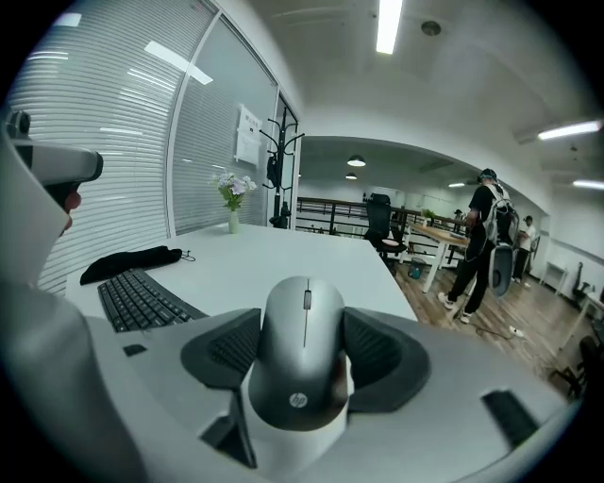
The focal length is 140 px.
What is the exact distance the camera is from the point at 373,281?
1.229 feet

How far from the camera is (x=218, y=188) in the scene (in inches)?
24.47

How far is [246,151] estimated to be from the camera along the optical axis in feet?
3.375

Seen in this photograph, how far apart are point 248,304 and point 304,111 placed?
299.6 centimetres

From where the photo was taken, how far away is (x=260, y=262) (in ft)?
1.456

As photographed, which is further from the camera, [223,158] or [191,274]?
[223,158]

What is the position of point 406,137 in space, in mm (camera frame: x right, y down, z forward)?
(1734, -1692, 1734)

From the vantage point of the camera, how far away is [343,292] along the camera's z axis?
0.323 m

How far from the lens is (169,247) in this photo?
0.474 meters

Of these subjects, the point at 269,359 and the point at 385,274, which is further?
the point at 385,274

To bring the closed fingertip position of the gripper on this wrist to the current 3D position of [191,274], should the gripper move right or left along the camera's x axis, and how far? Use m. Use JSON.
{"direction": "left", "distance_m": 0.300}

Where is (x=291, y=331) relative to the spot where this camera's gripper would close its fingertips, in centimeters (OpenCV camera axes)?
(0.1, 0.4, -2.8)

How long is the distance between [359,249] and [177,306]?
67.1 cm

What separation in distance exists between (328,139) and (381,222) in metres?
1.690

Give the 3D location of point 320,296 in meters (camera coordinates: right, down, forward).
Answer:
(0.013, 0.041, 0.096)

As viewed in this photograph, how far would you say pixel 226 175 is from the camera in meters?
0.591

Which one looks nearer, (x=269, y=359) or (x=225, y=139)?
(x=269, y=359)

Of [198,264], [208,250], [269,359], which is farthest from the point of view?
[208,250]

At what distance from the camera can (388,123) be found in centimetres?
175.0

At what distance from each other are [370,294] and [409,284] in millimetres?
1833

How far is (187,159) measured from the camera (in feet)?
1.957

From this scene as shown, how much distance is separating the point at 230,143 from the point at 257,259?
0.936 m

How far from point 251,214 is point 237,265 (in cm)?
97.9

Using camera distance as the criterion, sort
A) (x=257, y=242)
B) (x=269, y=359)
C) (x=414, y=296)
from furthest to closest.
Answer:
1. (x=414, y=296)
2. (x=257, y=242)
3. (x=269, y=359)

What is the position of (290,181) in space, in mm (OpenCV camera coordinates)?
(-191, -962, 2270)

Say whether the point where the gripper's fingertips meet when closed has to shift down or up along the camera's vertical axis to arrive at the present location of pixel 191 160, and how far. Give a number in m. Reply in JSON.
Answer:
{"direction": "up", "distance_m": 0.494}

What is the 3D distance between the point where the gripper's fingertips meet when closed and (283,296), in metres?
0.016
